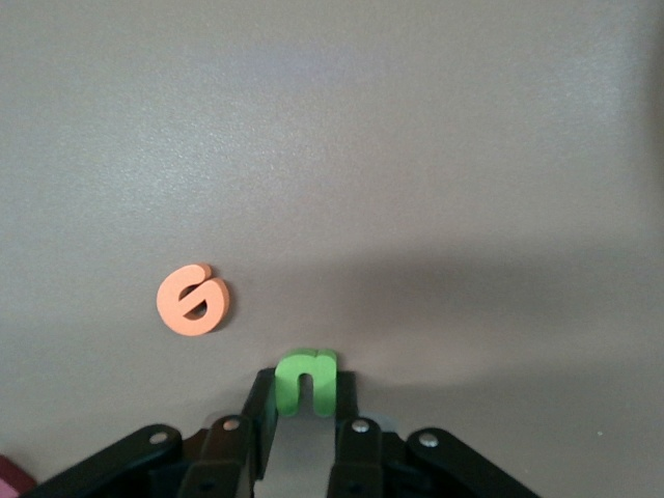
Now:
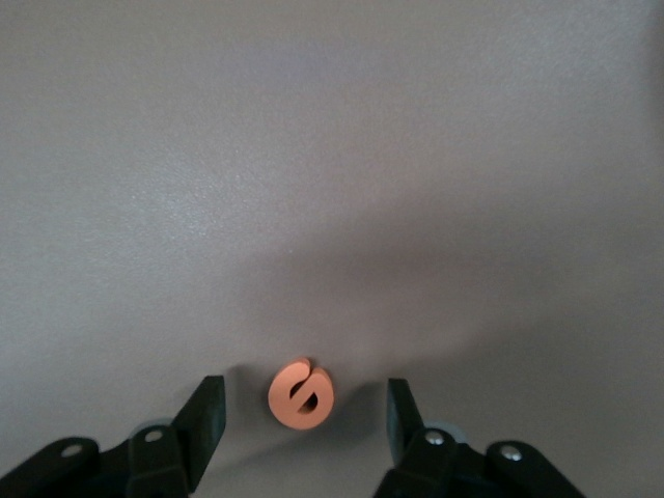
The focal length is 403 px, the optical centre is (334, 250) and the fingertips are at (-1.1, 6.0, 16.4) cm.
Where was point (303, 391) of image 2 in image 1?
[194, 295]
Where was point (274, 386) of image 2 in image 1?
[165, 284]
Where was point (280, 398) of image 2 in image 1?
[169, 298]
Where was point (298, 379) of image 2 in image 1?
[191, 282]
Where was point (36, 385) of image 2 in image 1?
out of view
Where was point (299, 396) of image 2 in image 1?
[188, 300]
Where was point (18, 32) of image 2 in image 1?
out of view
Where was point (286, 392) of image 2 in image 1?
[176, 293]
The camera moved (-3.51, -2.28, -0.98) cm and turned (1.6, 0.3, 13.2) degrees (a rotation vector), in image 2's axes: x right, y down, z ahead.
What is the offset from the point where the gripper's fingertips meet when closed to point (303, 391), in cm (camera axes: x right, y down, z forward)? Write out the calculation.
Match in image 1: (194, 295)
Lens distortion: small
Corrected for the turn = (194, 295) rotated by (-1.6, -0.3, -13.2) degrees = (206, 338)
Shift in x = 206 - 303 = -97 px
Pixels from centre = 206 - 334 = -128 px
Depth = (focal length * move right - pixels from centre * move ahead) / shift = (403 * (-3.51) - (-128) * (-0.98)) / (-97) = (-1414.53 - 125.44) / (-97) = -1539.97 / (-97) = 15.9 cm
Right of the camera = (x - centre x) * depth / focal length = (303 - 334) * 15.9 / 403 = -1.2 cm
Down from the camera = (y - centre y) * depth / focal length = (391 - 250) * 15.9 / 403 = 5.6 cm
Offset = (right, down, depth) - fingertips = (-1.2, 5.6, 15.9) - (-1.1, 6.0, 16.4) = (-0.1, -0.4, -0.5) cm
Between the fingers? yes
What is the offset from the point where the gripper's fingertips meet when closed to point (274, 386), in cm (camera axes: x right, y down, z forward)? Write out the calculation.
Match in image 1: (165, 284)
Lens distortion: small
Corrected for the turn = (165, 284) rotated by (-1.6, -0.3, -13.2) degrees = (175, 334)
Shift in x = 175 - 274 = -99 px
Pixels from centre = 175 - 334 = -159 px
Depth = (focal length * move right - pixels from centre * move ahead) / shift = (403 * (-3.51) - (-159) * (-0.98)) / (-99) = (-1414.53 - 155.82) / (-99) = -1570.35 / (-99) = 15.9 cm
Right of the camera = (x - centre x) * depth / focal length = (274 - 334) * 15.9 / 403 = -2.4 cm
Down from the camera = (y - centre y) * depth / focal length = (386 - 250) * 15.9 / 403 = 5.4 cm
Offset = (right, down, depth) - fingertips = (-2.4, 5.4, 15.9) - (-1.1, 6.0, 16.4) = (-1.3, -0.6, -0.5) cm
Between the fingers? yes
